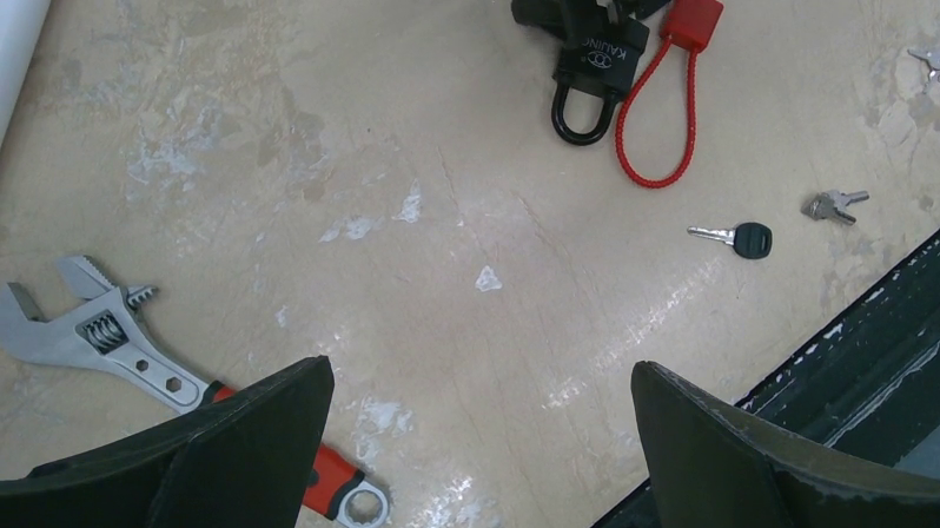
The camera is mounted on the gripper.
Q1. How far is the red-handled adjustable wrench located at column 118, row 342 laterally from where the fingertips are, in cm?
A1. 22.0 cm to the left

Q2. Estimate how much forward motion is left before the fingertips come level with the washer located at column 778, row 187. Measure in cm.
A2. I can't find the washer in this picture.

